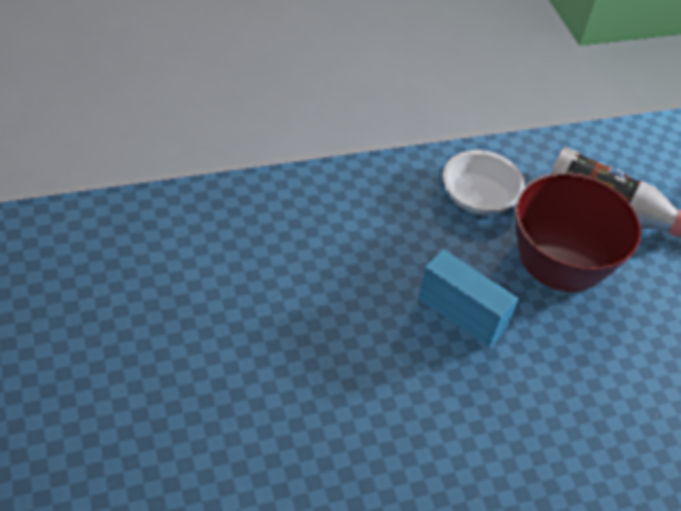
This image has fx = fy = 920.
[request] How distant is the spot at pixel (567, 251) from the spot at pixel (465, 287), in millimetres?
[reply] ~174 millimeters
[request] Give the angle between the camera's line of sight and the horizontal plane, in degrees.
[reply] ~50°
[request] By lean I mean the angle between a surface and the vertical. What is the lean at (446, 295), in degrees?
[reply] ~1°
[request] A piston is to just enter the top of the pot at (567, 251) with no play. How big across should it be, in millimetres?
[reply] ~134 millimeters
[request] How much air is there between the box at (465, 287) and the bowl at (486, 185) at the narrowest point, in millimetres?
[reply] ~99 millimeters
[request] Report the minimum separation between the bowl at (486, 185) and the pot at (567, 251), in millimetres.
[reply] ~16 millimeters
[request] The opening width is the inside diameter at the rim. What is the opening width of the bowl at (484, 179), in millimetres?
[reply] ~86 millimeters
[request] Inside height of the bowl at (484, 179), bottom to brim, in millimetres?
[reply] ~20 millimeters
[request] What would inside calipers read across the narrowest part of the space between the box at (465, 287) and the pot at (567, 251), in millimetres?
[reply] ~61 millimeters
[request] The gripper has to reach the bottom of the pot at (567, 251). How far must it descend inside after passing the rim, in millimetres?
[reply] ~59 millimeters
